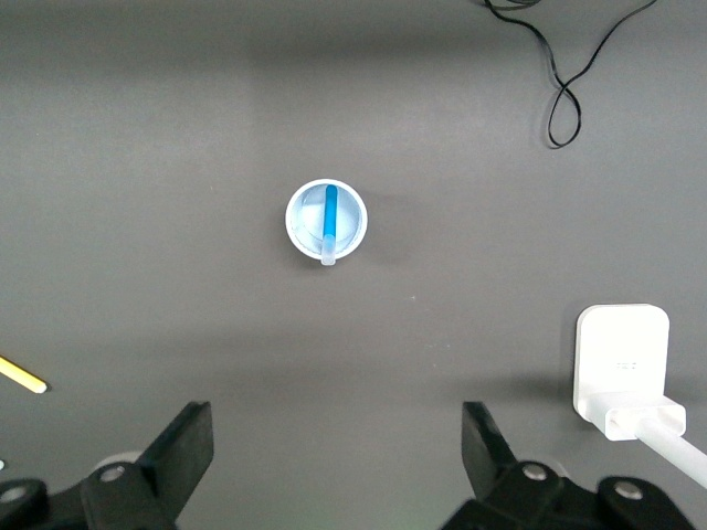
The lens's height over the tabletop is 0.58 meters.
